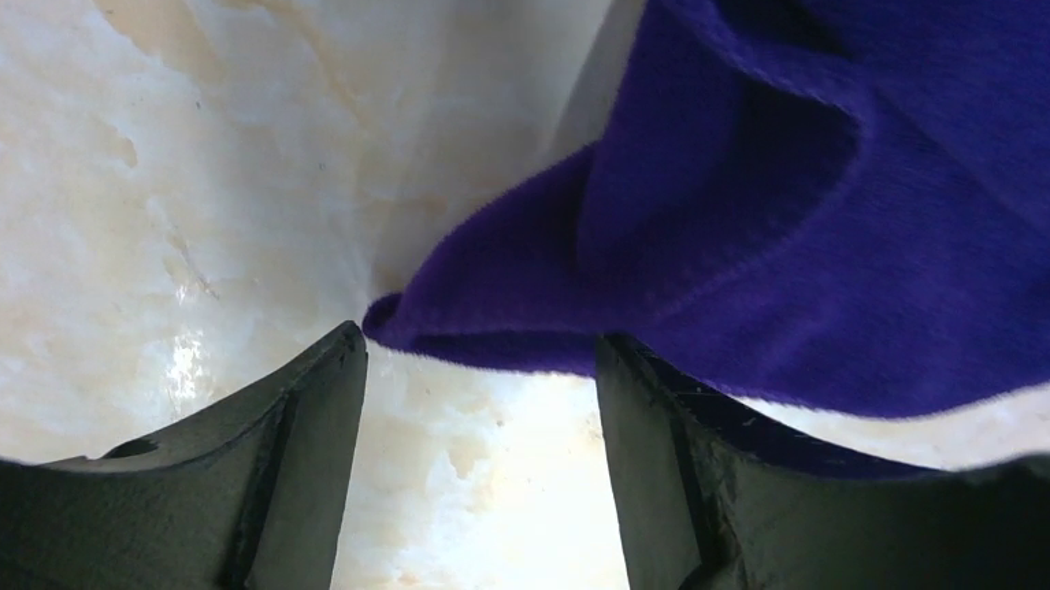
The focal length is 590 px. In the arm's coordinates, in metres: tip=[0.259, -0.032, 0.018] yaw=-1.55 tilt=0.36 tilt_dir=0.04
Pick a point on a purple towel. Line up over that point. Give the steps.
Purple towel: pixel (722, 230)
Spot straight below the gripper: (479, 338)
Error right in the image ≈ 0.048 m
Error up in the image ≈ 0.038 m
Image right, in the arm's axes = (cos(yaw), sin(yaw)) = (cos(-1.55), sin(-1.55)) = (0.021, -1.000)
Image up, in the arm's axes = (-sin(yaw), cos(yaw)) = (1.000, 0.021)
Move = error right × image right + error up × image up = 0.048 × (0.021, -1.000) + 0.038 × (1.000, 0.021) = (0.039, -0.047) m
Target = tip + move = (0.259, -0.032) + (0.039, -0.047) = (0.298, -0.079) m
Length of the move = √(0.039² + (-0.047)²) = 0.061 m
Lined up before the move (within 0.02 m)? 0.061 ≥ 0.02, so no
